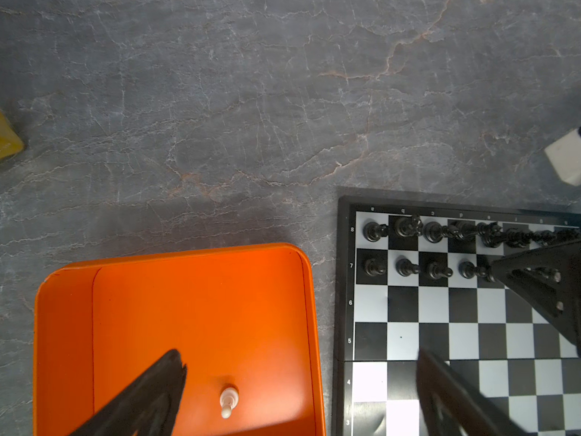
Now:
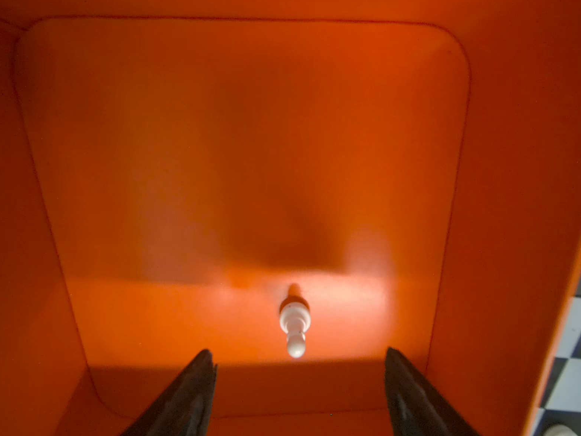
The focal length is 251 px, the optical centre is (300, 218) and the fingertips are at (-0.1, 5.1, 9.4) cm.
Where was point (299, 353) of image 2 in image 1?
[227, 415]
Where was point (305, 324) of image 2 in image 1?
[234, 400]
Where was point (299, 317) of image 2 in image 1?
[231, 396]
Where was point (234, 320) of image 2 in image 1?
[193, 402]
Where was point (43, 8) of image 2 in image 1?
[110, 262]
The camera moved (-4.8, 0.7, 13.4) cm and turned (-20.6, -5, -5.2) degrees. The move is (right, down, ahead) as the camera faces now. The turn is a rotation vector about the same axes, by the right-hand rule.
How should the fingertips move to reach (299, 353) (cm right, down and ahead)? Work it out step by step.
Match in image 1: (227, 415)
Lens distortion: small, but non-square pixels can throw off triangulation
Depth ≈ 10.7 cm
Right of the camera ≈ 0.0 cm
Down from the camera ≈ 5.4 cm
Offset = (right, down, depth) − fingertips = (0.0, 5.4, 10.7) − (-0.1, 5.1, 9.4) = (0.1, 0.3, 1.3) cm
If I closed now, would that point be between the fingertips? maybe
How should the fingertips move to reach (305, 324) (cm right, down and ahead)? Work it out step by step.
Match in image 1: (234, 400)
Lens distortion: small
With the camera's turn undone = (234, 400) rotated by (20.6, 5, 5.2) degrees = (256, 281)
Parallax in x = 256 − 305 = -49 px
Pixels from centre = 256 − 300 = -44 px
Depth = (focal length × move right − pixels from centre × move ahead) / parallax = (251 × (-4.8) − (-44) × 13.4) / (-49) = (-1204.8 − (-589.6)) / (-49) = -615.2 / (-49) = 12.6 cm
Right of the camera ≈ 0.2 cm
Down from the camera ≈ 5.0 cm
Offset = (right, down, depth) − fingertips = (0.2, 5.0, 12.6) − (-0.1, 5.1, 9.4) = (0.3, -0.1, 3.2) cm
If I closed now, would that point be between the fingertips? no
